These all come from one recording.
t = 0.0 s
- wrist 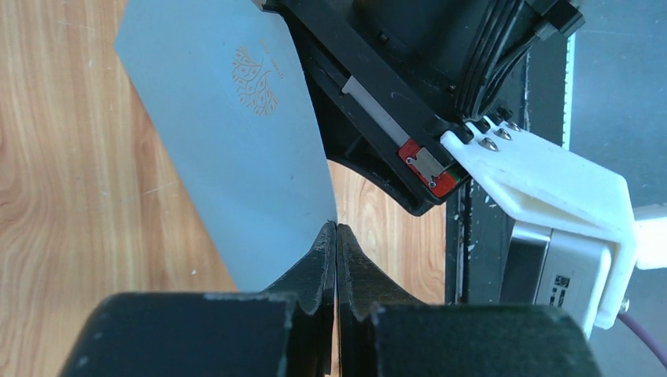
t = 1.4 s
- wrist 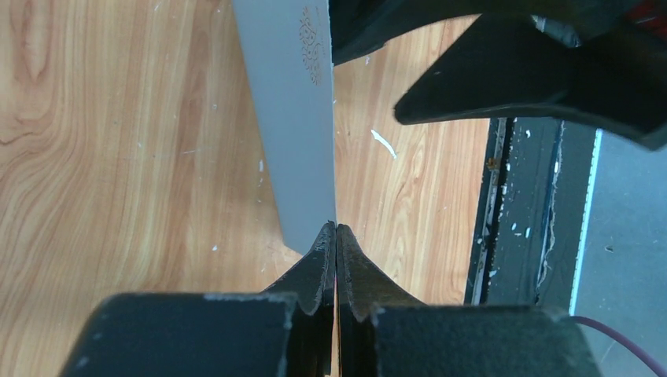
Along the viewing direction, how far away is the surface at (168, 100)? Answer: The depth is 23.6 cm.
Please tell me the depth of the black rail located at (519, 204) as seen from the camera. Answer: Close to 35.1 cm.
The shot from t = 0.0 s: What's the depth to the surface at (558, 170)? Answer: Estimated at 10.4 cm.
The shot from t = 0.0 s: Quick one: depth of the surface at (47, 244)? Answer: I'd say 24.4 cm.
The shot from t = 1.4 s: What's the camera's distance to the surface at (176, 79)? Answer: 23.8 cm.
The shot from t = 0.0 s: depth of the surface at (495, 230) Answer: About 36.1 cm from the camera.
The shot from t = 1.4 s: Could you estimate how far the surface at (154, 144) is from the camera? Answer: I'd estimate 23.5 cm.
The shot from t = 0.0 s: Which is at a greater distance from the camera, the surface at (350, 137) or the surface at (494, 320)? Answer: The farther one is the surface at (350, 137).
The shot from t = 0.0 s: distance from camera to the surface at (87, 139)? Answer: The surface at (87, 139) sits about 24.6 cm away.
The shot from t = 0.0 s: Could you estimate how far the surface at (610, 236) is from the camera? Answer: About 8.6 cm from the camera.
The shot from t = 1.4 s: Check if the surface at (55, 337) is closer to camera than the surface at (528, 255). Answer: yes
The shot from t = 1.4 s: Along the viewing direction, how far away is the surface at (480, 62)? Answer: About 16.8 cm.
